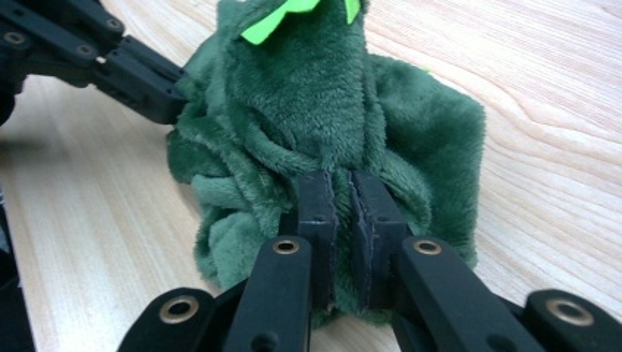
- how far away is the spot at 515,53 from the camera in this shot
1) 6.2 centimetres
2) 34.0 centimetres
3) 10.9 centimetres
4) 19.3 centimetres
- 4
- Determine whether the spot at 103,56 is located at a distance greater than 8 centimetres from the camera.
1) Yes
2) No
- 1
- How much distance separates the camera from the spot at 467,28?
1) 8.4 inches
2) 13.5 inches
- 1
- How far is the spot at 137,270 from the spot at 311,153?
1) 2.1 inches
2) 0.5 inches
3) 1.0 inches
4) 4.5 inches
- 4
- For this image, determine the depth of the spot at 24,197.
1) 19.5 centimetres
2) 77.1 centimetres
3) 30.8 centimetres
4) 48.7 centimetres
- 1
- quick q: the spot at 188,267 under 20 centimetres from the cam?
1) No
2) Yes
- 2
